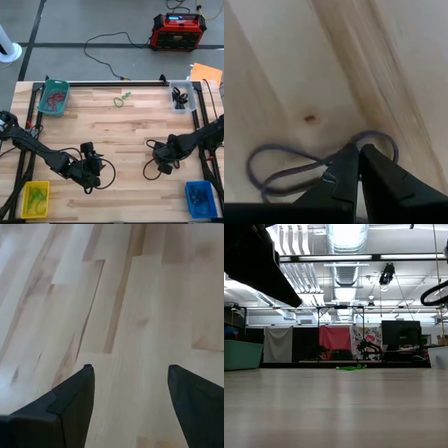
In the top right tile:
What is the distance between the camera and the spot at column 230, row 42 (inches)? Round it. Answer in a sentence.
The spot at column 230, row 42 sits 4 inches from the camera.
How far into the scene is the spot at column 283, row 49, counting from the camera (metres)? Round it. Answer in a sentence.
Seen from the camera, the spot at column 283, row 49 lies at a depth of 0.11 metres.
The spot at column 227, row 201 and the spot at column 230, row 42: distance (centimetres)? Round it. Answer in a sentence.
The Euclidean distance from the spot at column 227, row 201 to the spot at column 230, row 42 measures 8 centimetres.
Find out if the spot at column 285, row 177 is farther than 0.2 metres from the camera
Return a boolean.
False
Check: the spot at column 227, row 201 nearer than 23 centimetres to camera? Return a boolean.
True
